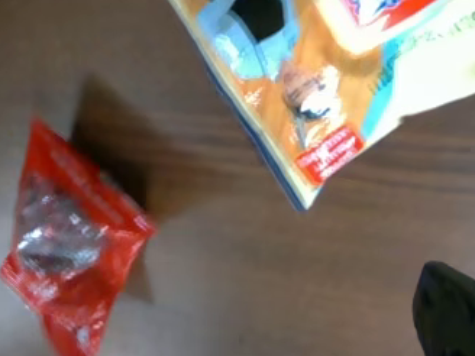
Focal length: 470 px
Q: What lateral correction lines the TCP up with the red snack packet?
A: 0.063m to the left
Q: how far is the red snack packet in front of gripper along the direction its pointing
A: 0.154m
